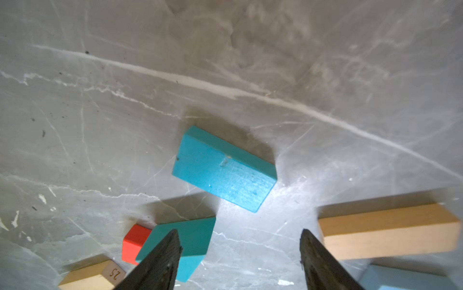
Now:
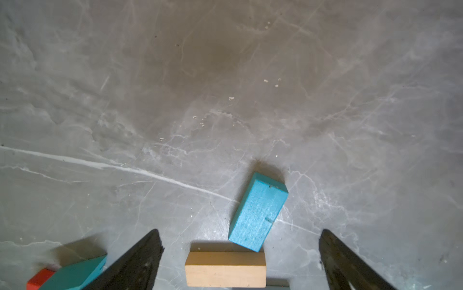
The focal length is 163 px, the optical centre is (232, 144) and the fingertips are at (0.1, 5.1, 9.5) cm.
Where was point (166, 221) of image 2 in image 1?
[309, 184]
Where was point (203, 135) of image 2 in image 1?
[435, 42]
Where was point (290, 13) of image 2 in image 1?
out of view
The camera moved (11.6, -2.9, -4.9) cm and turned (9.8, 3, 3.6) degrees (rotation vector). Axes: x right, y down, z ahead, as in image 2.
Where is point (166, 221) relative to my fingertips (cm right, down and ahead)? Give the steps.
Match in image 1: (309, 184)
Lens distortion: small
Corrected for the turn = (309, 184) rotated by (-9.8, -3, -3.6) degrees = (306, 209)
Parallax in x = 306 - 166 = 140 px
Pixels from centre = 306 - 232 = 74 px
Depth = (focal length × move right - pixels from centre × move ahead) / parallax = (163 × 11.6 - 74 × (-4.9)) / 140 = (1890.8 - (-362.6)) / 140 = 2253.4 / 140 = 16.1 cm
Right of the camera ≈ -6.5 cm
Down from the camera ≈ 7.1 cm
From the fingertips = (right, down, depth) - fingertips = (-6.5, 7.1, 16.1) - (0.1, 5.1, 9.5) = (-6.6, 2.0, 6.6) cm
Between the fingers? no
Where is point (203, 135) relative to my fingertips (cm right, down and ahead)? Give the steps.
Match in image 1: (435, 42)
Lens distortion: small
Corrected for the turn = (435, 42) rotated by (-9.8, -3, -3.6) degrees = (394, 72)
Parallax in x = 394 - 203 = 191 px
Pixels from centre = 394 - 232 = 162 px
Depth = (focal length × move right - pixels from centre × move ahead) / parallax = (163 × 11.6 - 162 × (-4.9)) / 191 = (1890.8 - (-793.8)) / 191 = 2684.6 / 191 = 14.1 cm
Right of the camera = (x - centre x) × depth / focal length = (203 - 232) × 14.1 / 163 = -2.5 cm
Down from the camera = (y - centre y) × depth / focal length = (135 - 144) × 14.1 / 163 = -0.8 cm
From the fingertips = (right, down, depth) - fingertips = (-2.5, -0.8, 14.1) - (0.1, 5.1, 9.5) = (-2.6, -5.9, 4.6) cm
Between the fingers? no
